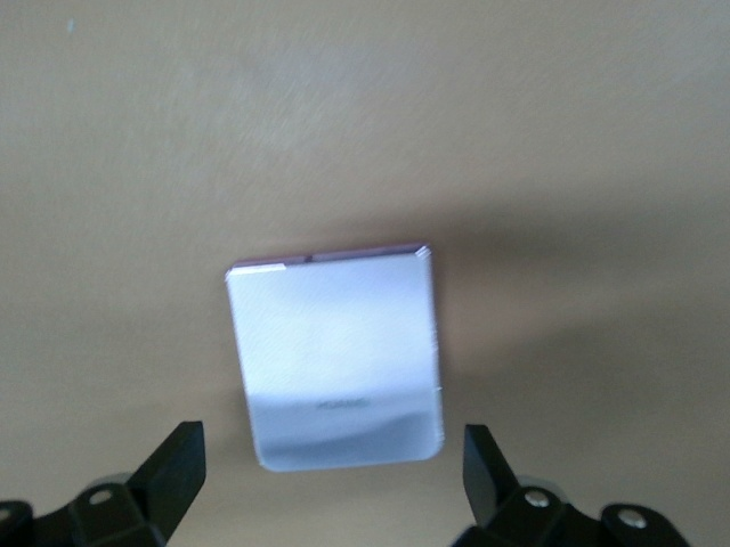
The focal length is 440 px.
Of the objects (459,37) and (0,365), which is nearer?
(459,37)

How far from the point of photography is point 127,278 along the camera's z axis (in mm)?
183

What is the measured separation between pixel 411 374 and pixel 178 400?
0.342ft

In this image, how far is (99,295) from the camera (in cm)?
18.5

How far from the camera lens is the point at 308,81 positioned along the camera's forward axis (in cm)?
16.4

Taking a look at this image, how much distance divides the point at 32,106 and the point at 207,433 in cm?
15.1

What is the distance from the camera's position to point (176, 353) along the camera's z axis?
188mm

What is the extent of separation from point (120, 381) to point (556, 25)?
0.739 ft

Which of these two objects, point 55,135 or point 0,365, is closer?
point 55,135

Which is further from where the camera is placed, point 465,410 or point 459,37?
point 465,410

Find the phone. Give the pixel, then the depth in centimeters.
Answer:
[338,354], 16.7 centimeters

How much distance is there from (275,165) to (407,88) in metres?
0.058

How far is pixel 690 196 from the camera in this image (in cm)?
16.5

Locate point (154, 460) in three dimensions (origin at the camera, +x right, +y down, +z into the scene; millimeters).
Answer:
(-60, 52, 122)

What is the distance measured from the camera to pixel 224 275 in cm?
18.0

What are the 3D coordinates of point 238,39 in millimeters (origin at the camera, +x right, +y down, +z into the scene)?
(-48, -88, 162)

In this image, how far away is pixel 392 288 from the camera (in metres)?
0.161

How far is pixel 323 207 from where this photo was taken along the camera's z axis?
17.3 cm
